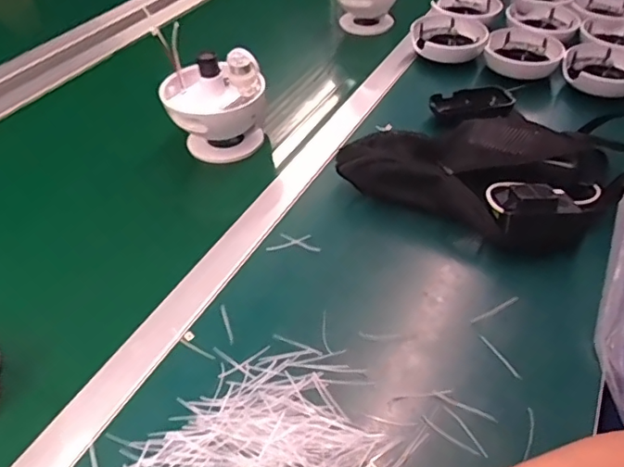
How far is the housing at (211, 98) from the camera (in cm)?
62.5
